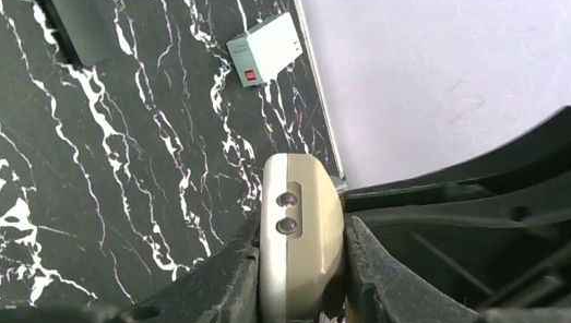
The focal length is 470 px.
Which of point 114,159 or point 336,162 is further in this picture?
point 336,162

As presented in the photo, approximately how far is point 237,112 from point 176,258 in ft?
0.61

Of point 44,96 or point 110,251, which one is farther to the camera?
point 110,251

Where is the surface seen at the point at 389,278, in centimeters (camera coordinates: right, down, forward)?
(2.0, 2.3, 9.1)

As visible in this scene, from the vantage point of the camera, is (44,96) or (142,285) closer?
(44,96)

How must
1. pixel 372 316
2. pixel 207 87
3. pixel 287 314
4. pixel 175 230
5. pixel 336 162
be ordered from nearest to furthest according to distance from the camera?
pixel 372 316 → pixel 287 314 → pixel 175 230 → pixel 207 87 → pixel 336 162

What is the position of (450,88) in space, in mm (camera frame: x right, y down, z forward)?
(251, -110, 703)

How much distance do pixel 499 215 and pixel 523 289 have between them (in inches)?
1.51

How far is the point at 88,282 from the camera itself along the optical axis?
1.197ft

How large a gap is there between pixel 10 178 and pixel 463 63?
0.59 metres

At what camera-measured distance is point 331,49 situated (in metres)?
0.78

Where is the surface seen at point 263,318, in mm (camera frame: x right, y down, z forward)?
(-5, 35, 106)

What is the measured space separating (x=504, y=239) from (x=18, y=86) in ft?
1.06

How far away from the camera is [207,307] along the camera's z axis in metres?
0.08

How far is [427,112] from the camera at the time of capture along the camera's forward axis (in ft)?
2.40

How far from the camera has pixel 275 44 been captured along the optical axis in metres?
0.57

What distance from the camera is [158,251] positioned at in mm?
428

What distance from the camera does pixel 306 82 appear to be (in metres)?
0.70

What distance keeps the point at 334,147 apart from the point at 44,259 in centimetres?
52.0

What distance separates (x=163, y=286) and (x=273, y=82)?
1.009ft

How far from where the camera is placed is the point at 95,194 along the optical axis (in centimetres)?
37.9

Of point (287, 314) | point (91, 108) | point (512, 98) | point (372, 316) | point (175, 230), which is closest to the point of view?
point (372, 316)

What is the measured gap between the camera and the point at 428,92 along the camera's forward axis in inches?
28.38
